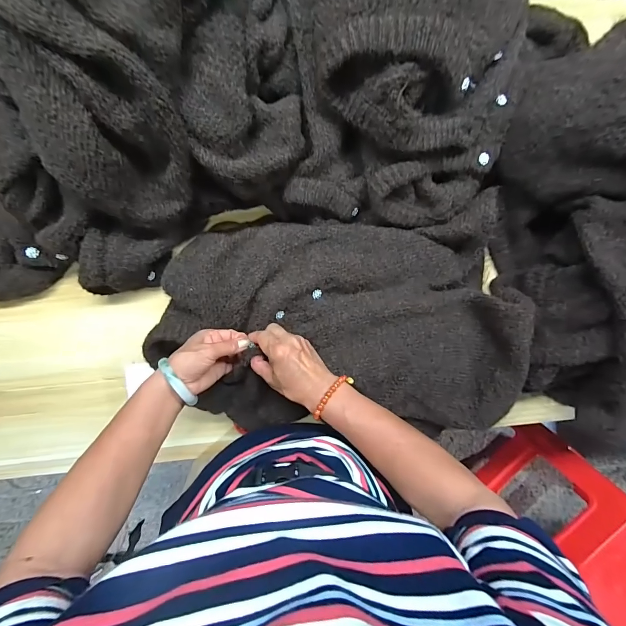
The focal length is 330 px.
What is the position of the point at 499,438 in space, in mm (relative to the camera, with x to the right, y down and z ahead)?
(743, 500, 1312)

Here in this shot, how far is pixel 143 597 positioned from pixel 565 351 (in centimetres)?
53.3

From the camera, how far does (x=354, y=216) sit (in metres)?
0.499

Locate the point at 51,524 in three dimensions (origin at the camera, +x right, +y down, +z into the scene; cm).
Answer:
(-24.2, 19.6, 30.5)

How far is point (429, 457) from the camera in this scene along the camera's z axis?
0.354 meters

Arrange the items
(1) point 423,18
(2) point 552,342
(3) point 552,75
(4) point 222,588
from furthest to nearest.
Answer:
(2) point 552,342, (3) point 552,75, (1) point 423,18, (4) point 222,588

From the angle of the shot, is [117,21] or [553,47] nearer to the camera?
[117,21]

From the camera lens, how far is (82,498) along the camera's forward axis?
0.324 metres

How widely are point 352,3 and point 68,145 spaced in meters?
0.334

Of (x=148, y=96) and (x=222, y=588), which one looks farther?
(x=148, y=96)

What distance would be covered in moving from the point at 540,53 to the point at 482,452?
4.275 ft

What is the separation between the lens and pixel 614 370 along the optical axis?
1.462 feet

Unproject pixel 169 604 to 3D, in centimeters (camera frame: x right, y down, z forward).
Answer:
(-9.0, 18.3, 20.7)

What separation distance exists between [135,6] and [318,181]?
0.247 metres

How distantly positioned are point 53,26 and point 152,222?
0.200 meters

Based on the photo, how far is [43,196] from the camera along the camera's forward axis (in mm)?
411

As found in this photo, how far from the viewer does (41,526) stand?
0.991ft

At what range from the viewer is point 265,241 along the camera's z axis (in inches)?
19.19

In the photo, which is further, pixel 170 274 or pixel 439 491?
pixel 170 274

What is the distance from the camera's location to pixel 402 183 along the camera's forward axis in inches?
17.62

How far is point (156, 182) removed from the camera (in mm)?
420

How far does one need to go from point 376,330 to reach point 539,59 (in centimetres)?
41.7

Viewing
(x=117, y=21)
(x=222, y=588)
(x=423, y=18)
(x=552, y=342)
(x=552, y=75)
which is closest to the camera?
(x=222, y=588)
